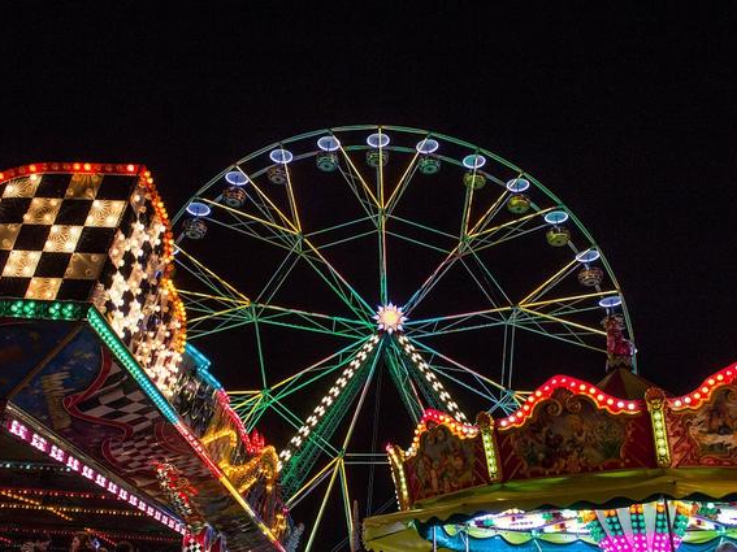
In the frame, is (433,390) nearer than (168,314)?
No

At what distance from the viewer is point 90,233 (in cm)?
711

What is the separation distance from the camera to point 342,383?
50.0 feet

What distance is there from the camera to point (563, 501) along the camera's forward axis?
8813mm

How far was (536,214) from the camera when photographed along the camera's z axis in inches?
639

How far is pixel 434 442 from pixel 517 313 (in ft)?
24.1

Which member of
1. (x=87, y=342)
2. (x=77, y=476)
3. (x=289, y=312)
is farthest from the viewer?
(x=289, y=312)

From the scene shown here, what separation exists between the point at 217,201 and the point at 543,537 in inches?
360

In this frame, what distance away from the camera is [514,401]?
1717 cm

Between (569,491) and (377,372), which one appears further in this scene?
(377,372)

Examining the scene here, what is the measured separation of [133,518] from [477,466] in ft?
24.9

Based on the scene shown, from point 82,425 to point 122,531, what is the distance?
729 cm

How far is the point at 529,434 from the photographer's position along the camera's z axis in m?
9.27

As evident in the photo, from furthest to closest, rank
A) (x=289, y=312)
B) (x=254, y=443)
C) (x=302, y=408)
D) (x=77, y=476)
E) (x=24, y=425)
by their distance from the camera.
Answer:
(x=302, y=408) > (x=289, y=312) > (x=254, y=443) > (x=77, y=476) > (x=24, y=425)

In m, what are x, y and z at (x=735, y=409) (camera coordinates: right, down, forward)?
(3.95, 1.44, 8.54)

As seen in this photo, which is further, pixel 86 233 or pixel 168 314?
pixel 168 314

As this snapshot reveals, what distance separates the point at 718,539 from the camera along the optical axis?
13.5m

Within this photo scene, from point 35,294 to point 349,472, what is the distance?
22660 millimetres

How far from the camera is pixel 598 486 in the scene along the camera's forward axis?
8.77 meters

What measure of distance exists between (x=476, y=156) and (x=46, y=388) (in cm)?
1069

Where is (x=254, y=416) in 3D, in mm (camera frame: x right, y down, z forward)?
(-2551, 3130, 17490)

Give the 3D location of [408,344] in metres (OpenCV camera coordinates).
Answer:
(0.81, 1.38, 15.80)

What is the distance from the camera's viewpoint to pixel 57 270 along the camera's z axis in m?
6.88
